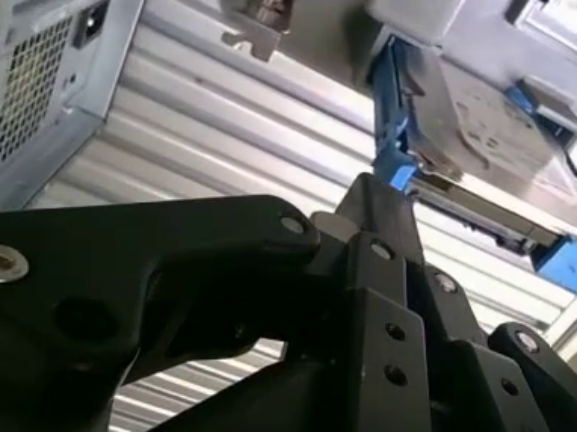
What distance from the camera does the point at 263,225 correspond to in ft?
0.333

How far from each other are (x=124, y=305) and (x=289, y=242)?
0.110 feet

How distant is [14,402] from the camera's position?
0.070m

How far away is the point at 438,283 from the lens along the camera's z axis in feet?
0.388

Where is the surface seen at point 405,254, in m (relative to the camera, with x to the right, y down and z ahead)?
(0.024, 0.008, 0.122)

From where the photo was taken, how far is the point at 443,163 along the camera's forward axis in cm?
21.2

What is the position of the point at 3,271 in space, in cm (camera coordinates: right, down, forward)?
(-3.3, 0.7, 7.4)

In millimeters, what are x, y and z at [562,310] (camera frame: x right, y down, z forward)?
(204, 70, 423)

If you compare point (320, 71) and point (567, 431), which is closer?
point (567, 431)

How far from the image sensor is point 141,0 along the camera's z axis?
1.085 ft

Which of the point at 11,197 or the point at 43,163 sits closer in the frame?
the point at 11,197

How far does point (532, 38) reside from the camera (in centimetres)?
31.9

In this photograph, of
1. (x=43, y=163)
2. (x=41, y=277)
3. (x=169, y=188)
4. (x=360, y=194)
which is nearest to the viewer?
(x=41, y=277)

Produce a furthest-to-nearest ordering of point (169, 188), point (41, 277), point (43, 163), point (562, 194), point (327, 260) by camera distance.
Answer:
point (169, 188), point (43, 163), point (562, 194), point (327, 260), point (41, 277)

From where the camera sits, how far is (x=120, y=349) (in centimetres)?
7.1

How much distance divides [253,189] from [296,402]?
31.6 centimetres

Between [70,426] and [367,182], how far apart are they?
0.095 metres

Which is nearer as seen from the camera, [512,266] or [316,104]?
[316,104]

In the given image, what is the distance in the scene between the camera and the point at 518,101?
1.063ft

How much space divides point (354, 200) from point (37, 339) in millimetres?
91

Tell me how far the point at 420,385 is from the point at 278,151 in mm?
305

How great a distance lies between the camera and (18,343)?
6.7 centimetres
